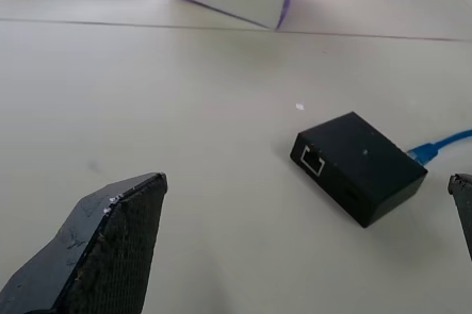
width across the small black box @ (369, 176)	2 in.
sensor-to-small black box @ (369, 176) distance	7 in.
